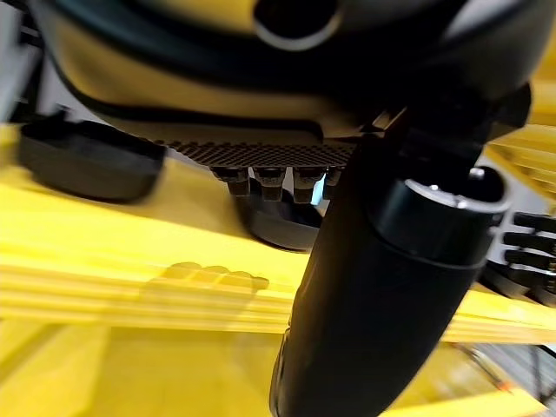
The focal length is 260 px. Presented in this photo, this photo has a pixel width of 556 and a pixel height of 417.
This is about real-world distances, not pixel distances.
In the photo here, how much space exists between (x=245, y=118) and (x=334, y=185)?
76 mm

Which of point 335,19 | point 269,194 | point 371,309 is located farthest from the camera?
point 269,194

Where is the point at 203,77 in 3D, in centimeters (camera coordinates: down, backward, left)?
(-2.5, -4.6, 1.5)

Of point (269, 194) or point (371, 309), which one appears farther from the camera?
point (269, 194)

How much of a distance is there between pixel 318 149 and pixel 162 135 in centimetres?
4.1

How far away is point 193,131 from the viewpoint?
0.062 metres

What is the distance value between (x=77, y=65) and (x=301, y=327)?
0.078 m

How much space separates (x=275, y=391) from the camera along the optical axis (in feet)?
0.309

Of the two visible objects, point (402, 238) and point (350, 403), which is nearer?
point (402, 238)

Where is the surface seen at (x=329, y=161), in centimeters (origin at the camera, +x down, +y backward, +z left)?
(-1.8, -8.0, -1.2)

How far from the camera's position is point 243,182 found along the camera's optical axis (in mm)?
137

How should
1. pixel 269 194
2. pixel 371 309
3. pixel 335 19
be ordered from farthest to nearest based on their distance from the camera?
pixel 269 194 > pixel 371 309 > pixel 335 19

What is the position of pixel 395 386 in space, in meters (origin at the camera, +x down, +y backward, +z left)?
(0.043, -0.068, -0.028)

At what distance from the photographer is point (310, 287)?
74mm

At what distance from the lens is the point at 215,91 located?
0.048 metres

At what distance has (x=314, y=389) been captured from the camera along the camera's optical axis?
0.075 meters

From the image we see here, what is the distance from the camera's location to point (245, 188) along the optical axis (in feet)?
0.459

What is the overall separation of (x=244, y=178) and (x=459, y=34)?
4.17 inches

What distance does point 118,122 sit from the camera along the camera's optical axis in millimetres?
58

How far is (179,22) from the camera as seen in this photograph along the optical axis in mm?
39

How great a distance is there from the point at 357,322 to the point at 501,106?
5.4 cm

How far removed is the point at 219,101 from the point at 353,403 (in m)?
0.084
